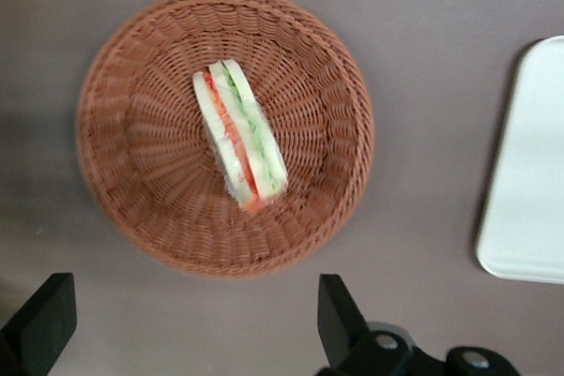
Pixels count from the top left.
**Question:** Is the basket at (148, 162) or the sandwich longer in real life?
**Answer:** basket

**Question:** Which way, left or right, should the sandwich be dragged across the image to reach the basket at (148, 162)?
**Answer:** left

